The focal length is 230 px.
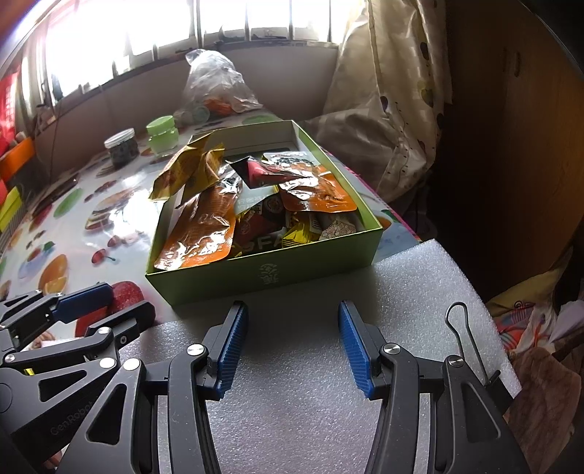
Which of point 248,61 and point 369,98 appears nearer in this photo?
point 248,61

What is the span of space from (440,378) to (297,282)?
102 millimetres

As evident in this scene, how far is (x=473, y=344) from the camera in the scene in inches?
3.76

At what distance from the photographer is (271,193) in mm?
165

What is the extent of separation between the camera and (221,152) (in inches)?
7.36

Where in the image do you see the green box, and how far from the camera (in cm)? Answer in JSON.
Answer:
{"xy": [262, 270], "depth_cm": 12.8}

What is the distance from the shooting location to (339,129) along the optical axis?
55.0 cm

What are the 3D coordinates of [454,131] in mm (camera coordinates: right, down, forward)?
(518, -370, 499)

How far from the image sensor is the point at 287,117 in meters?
0.644

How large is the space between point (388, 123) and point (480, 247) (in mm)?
525

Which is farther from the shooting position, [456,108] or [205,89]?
[456,108]

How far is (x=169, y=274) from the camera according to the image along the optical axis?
113 mm

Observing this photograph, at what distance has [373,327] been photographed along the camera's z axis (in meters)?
0.089

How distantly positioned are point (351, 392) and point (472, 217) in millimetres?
802

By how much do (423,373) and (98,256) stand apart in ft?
0.887

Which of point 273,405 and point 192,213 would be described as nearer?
point 273,405

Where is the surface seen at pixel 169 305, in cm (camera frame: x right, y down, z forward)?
(-8.5, 4.0, 13.6)

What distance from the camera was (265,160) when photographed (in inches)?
8.41
